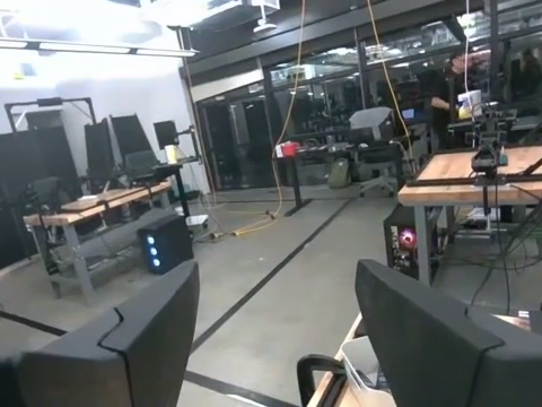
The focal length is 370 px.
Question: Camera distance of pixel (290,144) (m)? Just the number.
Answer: 4.812

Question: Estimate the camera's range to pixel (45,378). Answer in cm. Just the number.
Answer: 3.6

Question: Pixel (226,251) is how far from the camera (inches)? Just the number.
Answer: 156.2

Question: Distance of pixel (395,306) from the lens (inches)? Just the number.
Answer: 3.4

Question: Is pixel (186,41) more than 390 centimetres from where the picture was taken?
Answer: Yes

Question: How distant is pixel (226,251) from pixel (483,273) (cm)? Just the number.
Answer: 242.6

